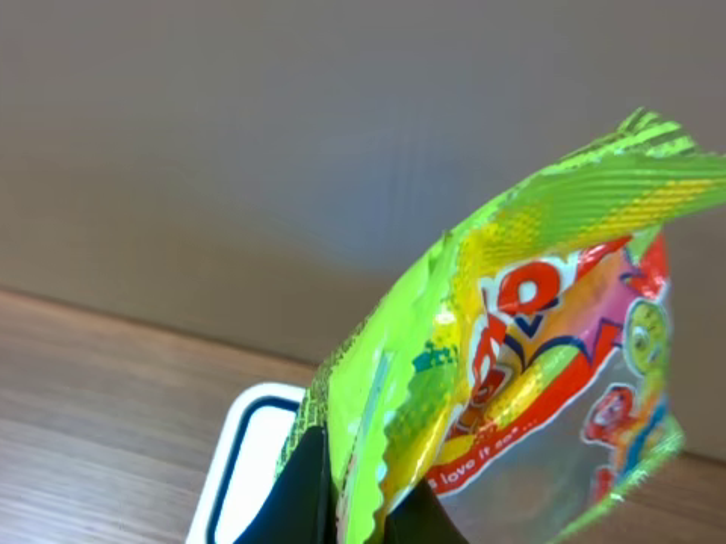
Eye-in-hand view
The depth of the spot at pixel <262, 358> is 38.8 cm.
Of the spot at pixel <427, 106> and the spot at pixel <313, 369>, the more distant from the viewpoint is the spot at pixel <313, 369>.
From the lens, the spot at pixel <232, 414> is about 26.8 cm away.
